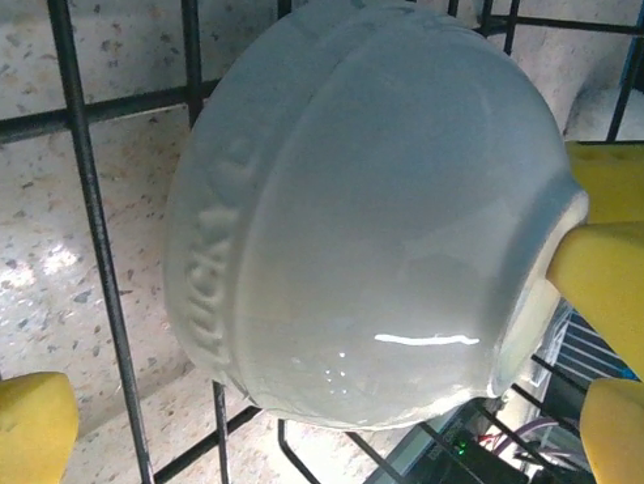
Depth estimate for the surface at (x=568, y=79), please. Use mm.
347

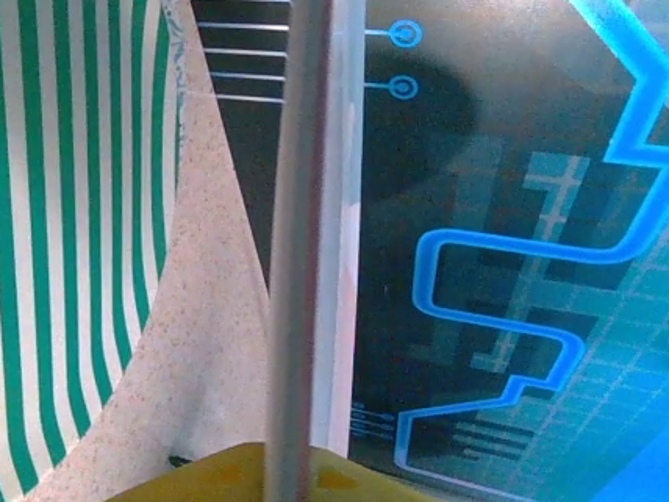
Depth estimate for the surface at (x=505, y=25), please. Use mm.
324

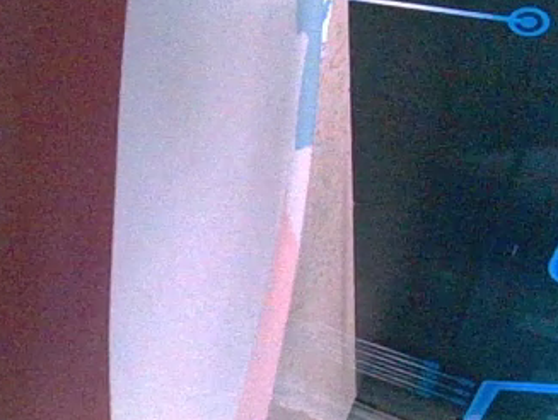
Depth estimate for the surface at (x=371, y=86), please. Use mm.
402

